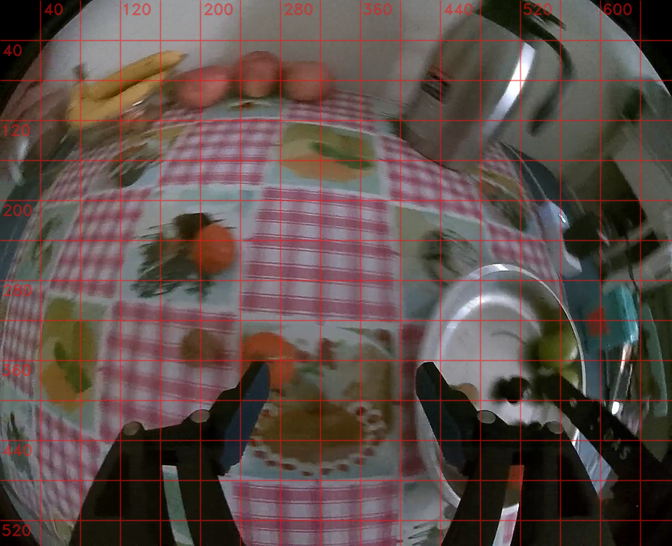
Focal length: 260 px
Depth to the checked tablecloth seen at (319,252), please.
It's roughly 20.8 cm from the lens.
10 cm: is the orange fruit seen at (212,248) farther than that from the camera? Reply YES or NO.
YES
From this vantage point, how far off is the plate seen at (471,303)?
The depth is 20.9 cm.
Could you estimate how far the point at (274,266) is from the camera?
I'd say 19.7 cm.
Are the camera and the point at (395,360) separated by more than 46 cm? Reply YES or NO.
NO
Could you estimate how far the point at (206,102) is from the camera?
Somewhere near 25.0 cm.
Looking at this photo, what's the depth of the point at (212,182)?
Roughly 21.4 cm from the viewpoint.
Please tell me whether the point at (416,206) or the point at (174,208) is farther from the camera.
The point at (416,206) sits farther back.
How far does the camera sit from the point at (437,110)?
Close to 22.7 cm.
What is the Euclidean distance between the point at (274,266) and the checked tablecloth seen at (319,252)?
Around 3.9 cm, point to point.
